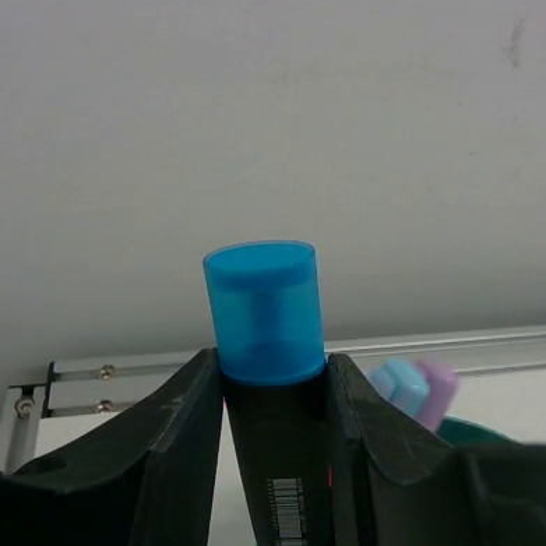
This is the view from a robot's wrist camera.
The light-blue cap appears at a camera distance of 120mm.
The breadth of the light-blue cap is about 25mm.
